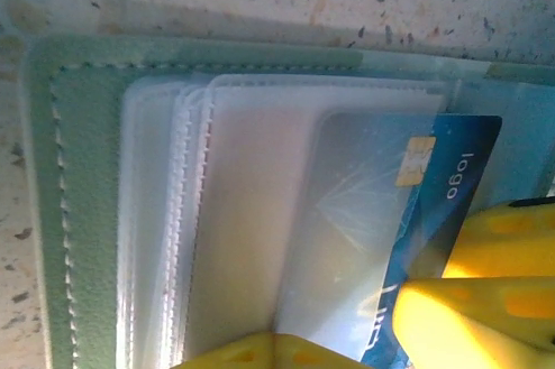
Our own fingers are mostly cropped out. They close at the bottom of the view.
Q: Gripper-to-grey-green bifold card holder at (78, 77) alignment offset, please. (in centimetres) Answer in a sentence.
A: Slide 2.5 centimetres left and 6.1 centimetres up.
